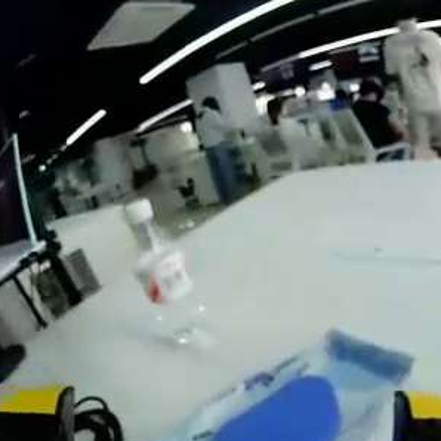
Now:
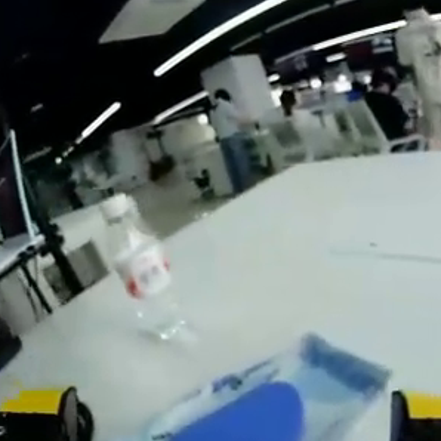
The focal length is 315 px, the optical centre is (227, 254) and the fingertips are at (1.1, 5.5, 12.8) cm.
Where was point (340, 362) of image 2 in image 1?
[366, 354]
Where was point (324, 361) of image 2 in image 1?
[350, 355]
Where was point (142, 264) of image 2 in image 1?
[166, 269]
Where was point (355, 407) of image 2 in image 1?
[385, 393]
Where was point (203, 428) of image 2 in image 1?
[242, 424]
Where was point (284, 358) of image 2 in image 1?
[311, 354]
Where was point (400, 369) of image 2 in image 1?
[417, 358]
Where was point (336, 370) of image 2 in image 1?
[363, 361]
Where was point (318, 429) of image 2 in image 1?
[354, 416]
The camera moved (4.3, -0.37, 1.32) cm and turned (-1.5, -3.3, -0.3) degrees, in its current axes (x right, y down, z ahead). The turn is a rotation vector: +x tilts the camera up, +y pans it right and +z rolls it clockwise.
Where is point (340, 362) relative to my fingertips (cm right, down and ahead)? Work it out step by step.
Match in image 1: (366, 354)
Lens distortion: too large to triangulate
Depth by eye: about 21.8 cm
Right of the camera: about 8.5 cm
Down from the camera: about 8.2 cm
From the fingertips = (right, down, depth) - fingertips = (8.5, 8.2, 21.8) - (1.1, 5.5, 12.8) = (7.4, 2.7, 9.0) cm
Would closing now pinch that exact spot? no
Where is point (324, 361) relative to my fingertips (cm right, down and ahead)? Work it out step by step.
Match in image 1: (350, 355)
Lens distortion: too large to triangulate
Depth by eye: about 23.3 cm
Right of the camera: about 7.7 cm
Down from the camera: about 8.6 cm
From the fingertips = (right, down, depth) - fingertips = (7.7, 8.6, 23.3) - (1.1, 5.5, 12.8) = (6.6, 3.1, 10.5) cm
Would closing now pinch that exact spot? no
